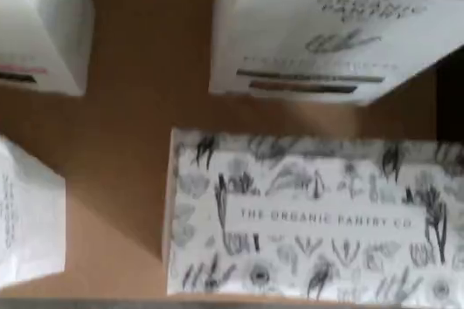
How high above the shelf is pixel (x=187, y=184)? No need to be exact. 0.19 metres
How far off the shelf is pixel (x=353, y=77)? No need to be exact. 0.06 metres
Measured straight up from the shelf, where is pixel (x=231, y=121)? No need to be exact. 0.00 metres
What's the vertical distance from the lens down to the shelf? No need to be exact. 0.39 metres
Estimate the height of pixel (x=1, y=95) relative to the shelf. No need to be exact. 0.00 metres
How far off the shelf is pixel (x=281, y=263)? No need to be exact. 0.19 metres
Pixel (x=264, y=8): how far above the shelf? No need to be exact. 0.15 metres
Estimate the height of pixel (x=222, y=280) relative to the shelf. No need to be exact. 0.19 metres
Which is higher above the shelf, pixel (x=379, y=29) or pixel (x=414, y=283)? pixel (x=414, y=283)
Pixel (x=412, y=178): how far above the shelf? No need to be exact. 0.19 metres
